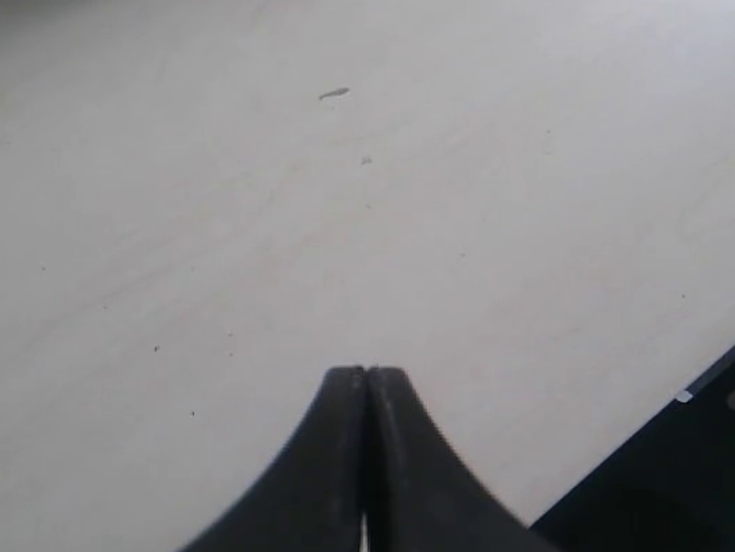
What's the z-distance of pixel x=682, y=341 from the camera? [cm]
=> 34.3 centimetres
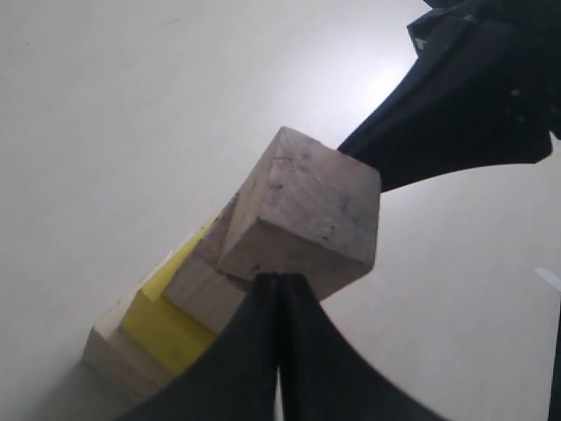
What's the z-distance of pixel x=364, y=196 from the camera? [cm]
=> 13.8 centimetres
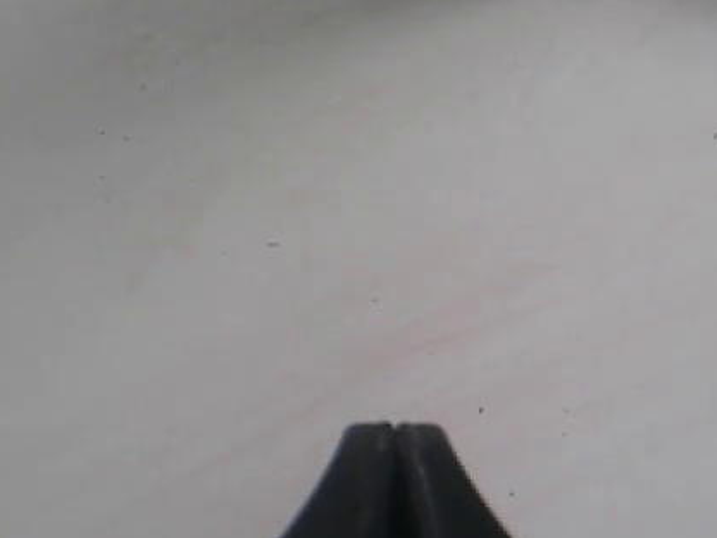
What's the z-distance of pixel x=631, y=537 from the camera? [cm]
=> 28.9 centimetres
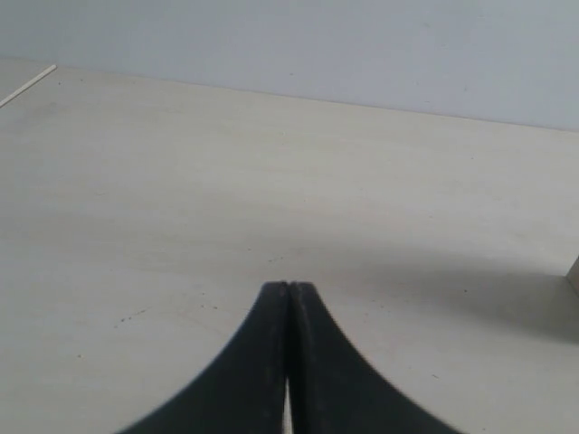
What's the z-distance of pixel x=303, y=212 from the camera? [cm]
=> 42.7 centimetres
